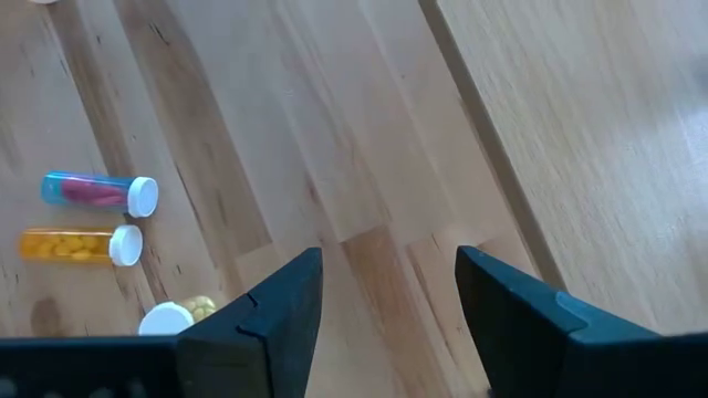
Is the camera more than 4.1 in away from the point at (553,66)? -> yes
Is it the point at (663,283) or the point at (434,303) that's farther from the camera? -> the point at (434,303)
How far is the point at (544,296) from the point at (306,286)? -> 2.0 in
depth from camera for the point at (306,286) -> 3.2 in
camera to the point at (302,233) distance pls -> 10.4 in
